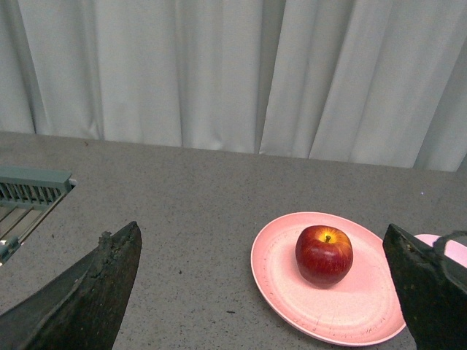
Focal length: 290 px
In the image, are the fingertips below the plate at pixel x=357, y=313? No.
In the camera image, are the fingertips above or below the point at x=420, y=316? The fingertips appear above the point at x=420, y=316 in the camera image.
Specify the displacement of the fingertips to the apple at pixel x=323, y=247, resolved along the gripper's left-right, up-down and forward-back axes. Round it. Move 11 centimeters right, 20 centimeters down and 21 centimeters forward.
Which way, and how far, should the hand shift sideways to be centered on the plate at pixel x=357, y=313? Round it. Estimate: 15 centimeters right.
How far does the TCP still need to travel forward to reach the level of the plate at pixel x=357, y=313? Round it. Roughly 16 centimeters ahead of the tips.
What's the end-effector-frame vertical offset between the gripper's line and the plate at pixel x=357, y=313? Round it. Go 28 centimeters down.
